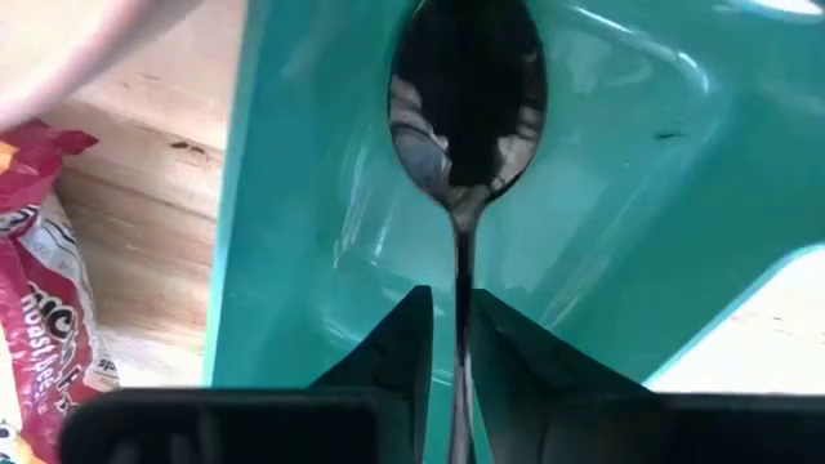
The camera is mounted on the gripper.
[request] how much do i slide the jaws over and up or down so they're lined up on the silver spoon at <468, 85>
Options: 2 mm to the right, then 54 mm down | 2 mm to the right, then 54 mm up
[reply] 2 mm to the right, then 54 mm up
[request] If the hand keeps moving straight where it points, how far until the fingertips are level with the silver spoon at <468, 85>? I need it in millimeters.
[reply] 6 mm
